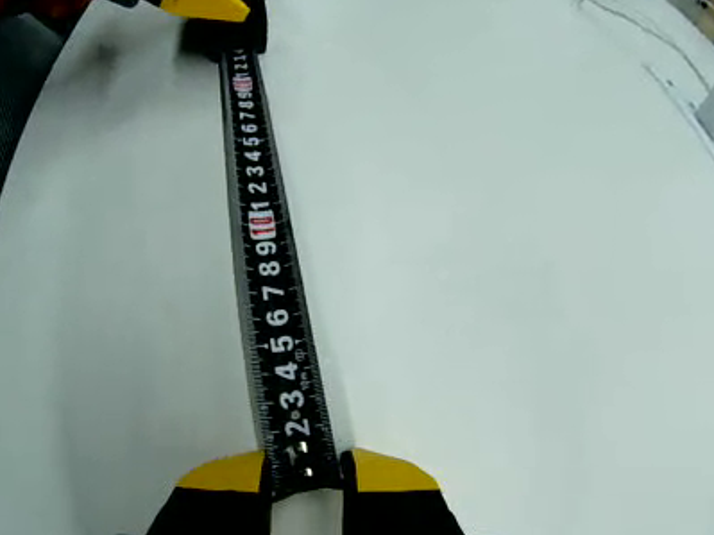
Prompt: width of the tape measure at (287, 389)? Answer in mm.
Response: 23 millimeters.

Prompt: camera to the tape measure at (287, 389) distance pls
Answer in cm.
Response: 11.5 centimeters.

